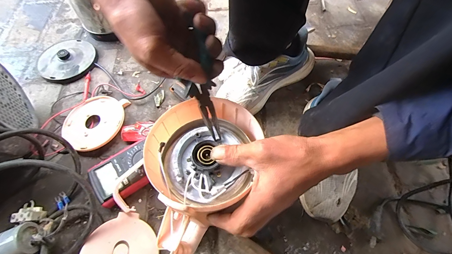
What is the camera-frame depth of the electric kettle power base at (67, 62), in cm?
59.6
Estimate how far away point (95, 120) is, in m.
0.498
